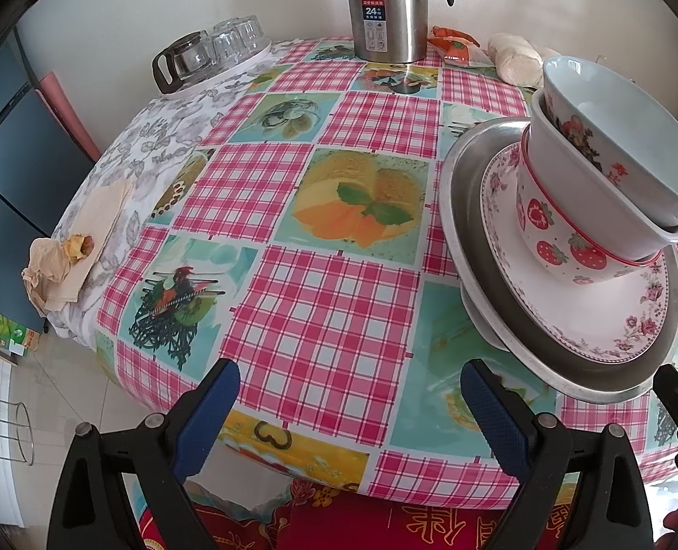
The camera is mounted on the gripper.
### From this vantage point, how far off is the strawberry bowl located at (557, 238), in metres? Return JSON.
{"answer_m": 0.112}

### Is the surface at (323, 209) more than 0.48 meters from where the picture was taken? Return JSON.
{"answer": false}

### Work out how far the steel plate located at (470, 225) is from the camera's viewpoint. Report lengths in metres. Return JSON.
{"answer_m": 0.152}

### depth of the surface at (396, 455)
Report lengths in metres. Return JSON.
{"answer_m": 0.143}

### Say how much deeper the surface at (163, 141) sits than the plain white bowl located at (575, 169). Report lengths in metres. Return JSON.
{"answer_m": 0.263}

